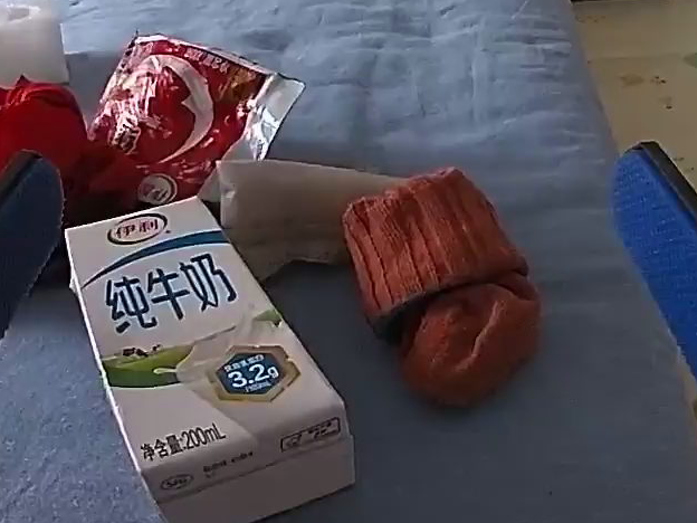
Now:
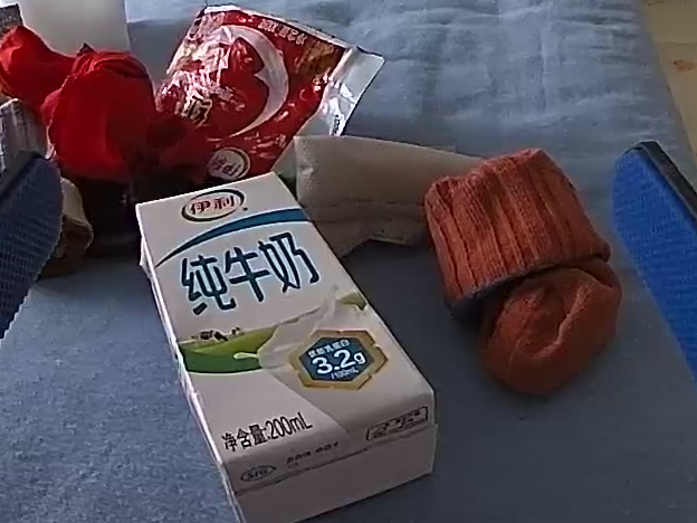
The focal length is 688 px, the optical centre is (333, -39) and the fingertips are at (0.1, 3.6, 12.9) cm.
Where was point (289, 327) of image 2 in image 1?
[207, 344]
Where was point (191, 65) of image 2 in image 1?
[121, 94]
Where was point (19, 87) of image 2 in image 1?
out of view
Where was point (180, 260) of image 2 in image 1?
[105, 282]
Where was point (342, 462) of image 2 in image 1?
[260, 472]
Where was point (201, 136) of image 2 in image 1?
[130, 163]
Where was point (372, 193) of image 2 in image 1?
[293, 215]
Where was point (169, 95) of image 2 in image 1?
[101, 124]
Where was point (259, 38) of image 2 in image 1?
[184, 67]
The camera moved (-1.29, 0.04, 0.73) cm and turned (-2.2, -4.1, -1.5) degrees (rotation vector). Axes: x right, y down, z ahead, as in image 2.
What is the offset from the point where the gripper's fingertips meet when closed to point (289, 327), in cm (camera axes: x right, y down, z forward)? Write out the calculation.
In image 1: (207, 344)
Lens distortion: too large to triangulate
Depth by eye ≈ 15.7 cm
Right of the camera ≈ -1.1 cm
Down from the camera ≈ 9.3 cm
From the fingertips = (right, down, depth) − fingertips = (-1.1, 9.3, 15.7) − (0.1, 3.6, 12.9) = (-1.2, 5.7, 2.8) cm
Between the fingers? no
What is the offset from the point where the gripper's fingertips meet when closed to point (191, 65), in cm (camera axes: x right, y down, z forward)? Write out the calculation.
In image 1: (121, 94)
Lens distortion: too large to triangulate
Depth by eye ≈ 30.8 cm
Right of the camera = (x − centre x) × depth / focal length = (191 − 333) × 30.8 / 688 = -6.4 cm
Down from the camera = (y − centre y) × depth / focal length = (65 − (-39)) × 30.8 / 688 = 4.7 cm
From the fingertips = (right, down, depth) − fingertips = (-6.4, 4.7, 30.8) − (0.1, 3.6, 12.9) = (-6.5, 1.1, 17.9) cm
Between the fingers? no
